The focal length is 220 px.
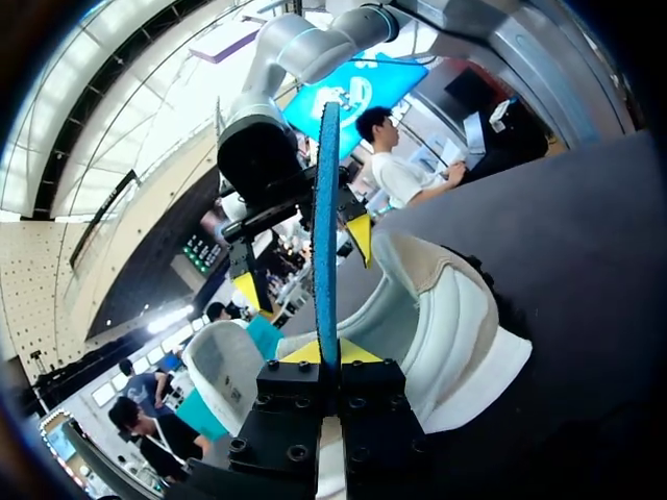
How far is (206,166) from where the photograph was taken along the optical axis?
4.93 metres

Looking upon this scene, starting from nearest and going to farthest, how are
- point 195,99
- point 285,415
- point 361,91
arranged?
point 285,415 < point 361,91 < point 195,99

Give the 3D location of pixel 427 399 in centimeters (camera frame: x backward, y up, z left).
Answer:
(-8.5, -7.2, -4.8)

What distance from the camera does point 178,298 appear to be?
5465 millimetres

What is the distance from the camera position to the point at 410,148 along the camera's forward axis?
108.61 inches

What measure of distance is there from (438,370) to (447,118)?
1781mm

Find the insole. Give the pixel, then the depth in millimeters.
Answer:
[326, 230], 81 millimeters

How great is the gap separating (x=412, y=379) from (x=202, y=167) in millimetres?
6448

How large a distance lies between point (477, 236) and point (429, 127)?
2.81 metres

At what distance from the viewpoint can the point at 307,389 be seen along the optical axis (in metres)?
0.07

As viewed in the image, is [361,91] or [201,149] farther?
[201,149]

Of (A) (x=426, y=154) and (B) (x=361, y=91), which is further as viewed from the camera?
(A) (x=426, y=154)

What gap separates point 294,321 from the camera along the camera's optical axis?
89.7cm

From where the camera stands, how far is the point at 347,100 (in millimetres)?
1320

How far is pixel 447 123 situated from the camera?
1308 millimetres

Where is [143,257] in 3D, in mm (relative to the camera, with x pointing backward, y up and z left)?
(-4714, -78, 5513)

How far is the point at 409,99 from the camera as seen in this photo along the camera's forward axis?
1418 mm

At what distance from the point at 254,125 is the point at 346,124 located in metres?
1.52
